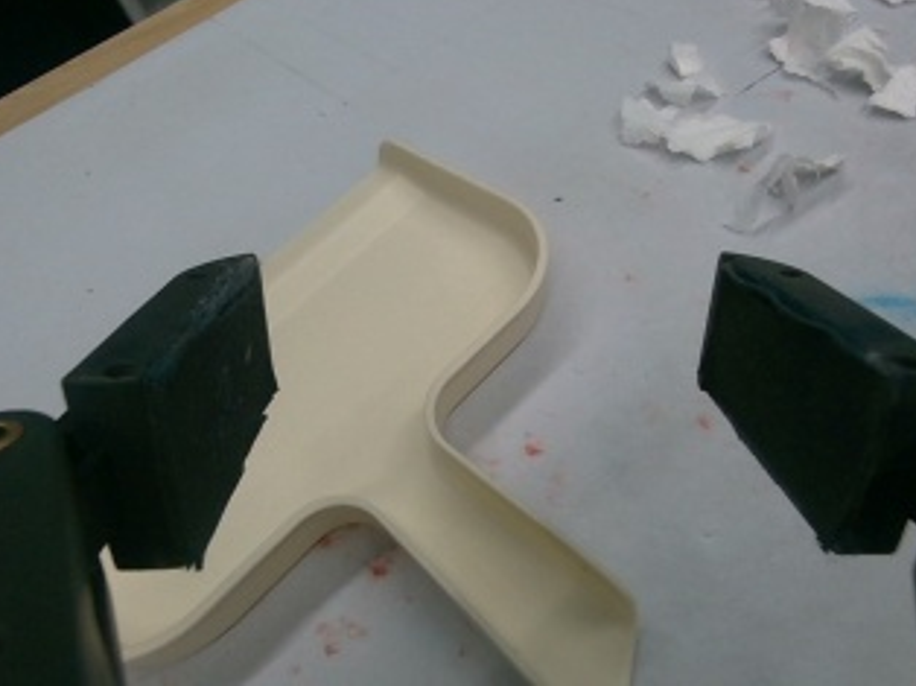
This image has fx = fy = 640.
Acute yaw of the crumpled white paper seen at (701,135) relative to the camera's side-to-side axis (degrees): 34
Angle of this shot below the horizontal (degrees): 53
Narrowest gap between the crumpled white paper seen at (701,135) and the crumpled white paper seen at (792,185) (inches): 0.4
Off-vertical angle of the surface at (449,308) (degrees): 87
